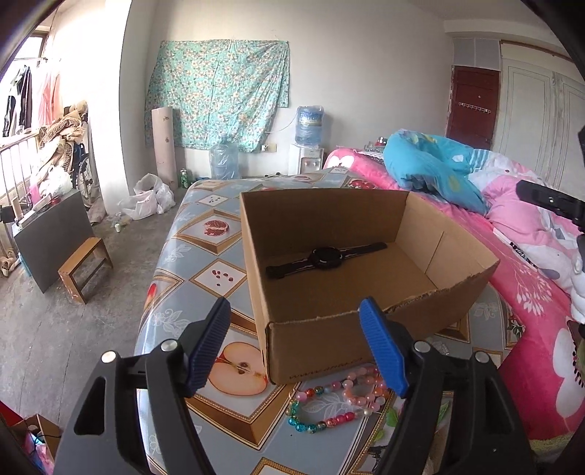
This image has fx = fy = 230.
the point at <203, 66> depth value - 131.6 cm
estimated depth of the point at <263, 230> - 31.4 cm
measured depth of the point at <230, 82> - 148.0 cm
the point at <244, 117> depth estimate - 170.2 cm
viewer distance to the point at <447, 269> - 27.8 cm
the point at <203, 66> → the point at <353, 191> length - 192.7 cm
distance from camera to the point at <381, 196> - 33.5 cm
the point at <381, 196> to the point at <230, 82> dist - 185.9 cm
